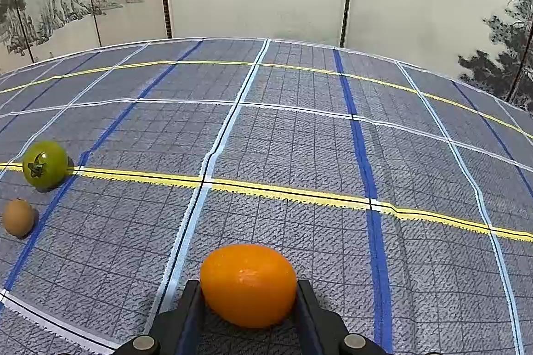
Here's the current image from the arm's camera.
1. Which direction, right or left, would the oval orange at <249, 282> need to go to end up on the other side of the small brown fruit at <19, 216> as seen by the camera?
left
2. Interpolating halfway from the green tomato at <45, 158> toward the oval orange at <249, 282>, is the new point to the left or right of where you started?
right
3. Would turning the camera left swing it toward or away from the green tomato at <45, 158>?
toward
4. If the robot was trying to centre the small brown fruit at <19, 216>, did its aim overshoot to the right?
yes
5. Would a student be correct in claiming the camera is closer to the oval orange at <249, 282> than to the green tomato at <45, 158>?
yes
